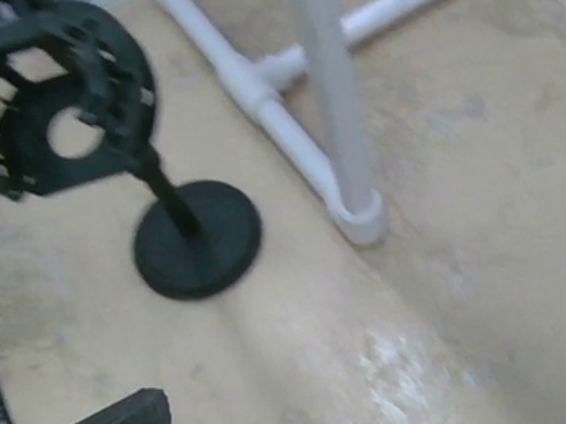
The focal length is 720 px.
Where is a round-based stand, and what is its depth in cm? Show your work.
Pixel: (194, 267)
Endpoints: (143, 279), (253, 203)
Size in pixels = sqrt((253 - 143)^2 + (279 - 203)^2) = 134 px
Physical size: about 10.8 cm
Distance from the camera = focal length * physical size / size in pixels = 720 * 10.8 / 134 = 58.0 cm
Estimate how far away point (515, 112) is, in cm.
62.3
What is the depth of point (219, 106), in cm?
66.9
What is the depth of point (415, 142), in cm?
62.1
